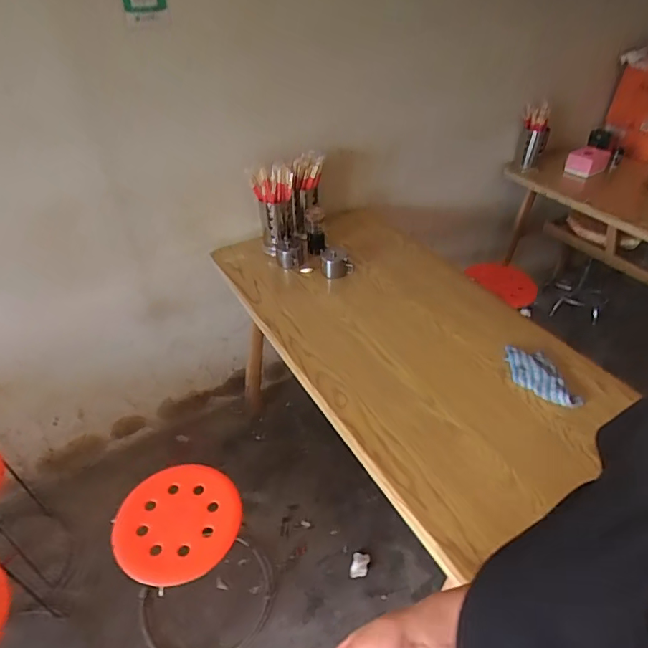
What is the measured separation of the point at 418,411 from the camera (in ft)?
3.25

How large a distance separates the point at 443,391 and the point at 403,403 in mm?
101

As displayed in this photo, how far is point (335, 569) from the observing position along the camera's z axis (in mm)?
1424

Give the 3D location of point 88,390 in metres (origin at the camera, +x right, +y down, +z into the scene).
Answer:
(-0.779, 0.219, 1.592)

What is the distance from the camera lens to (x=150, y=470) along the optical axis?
168.9 cm

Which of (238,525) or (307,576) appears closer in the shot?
(238,525)

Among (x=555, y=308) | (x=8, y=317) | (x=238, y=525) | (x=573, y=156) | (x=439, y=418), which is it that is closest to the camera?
(x=439, y=418)

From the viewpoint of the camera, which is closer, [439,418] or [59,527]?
[439,418]

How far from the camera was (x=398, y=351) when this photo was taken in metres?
1.13

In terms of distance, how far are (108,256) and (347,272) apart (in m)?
0.71

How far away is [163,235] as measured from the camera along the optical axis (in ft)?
4.68

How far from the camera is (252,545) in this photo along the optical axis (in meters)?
1.48

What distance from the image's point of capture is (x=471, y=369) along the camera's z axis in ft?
3.59

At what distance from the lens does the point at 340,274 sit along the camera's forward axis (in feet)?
4.36

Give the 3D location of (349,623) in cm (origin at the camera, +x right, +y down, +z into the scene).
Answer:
(6.9, 81.2, 130.3)

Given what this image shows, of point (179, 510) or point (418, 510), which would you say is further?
point (179, 510)

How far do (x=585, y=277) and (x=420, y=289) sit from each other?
116.0cm

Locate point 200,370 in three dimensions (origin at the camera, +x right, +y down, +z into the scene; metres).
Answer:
(-0.456, 0.170, 1.776)

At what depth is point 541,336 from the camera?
1.21 metres

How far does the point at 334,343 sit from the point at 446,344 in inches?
10.51

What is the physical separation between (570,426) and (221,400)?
125.8 centimetres

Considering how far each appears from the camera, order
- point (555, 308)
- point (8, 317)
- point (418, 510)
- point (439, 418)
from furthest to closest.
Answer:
point (555, 308) > point (8, 317) > point (439, 418) > point (418, 510)

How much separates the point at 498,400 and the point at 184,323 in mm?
1085
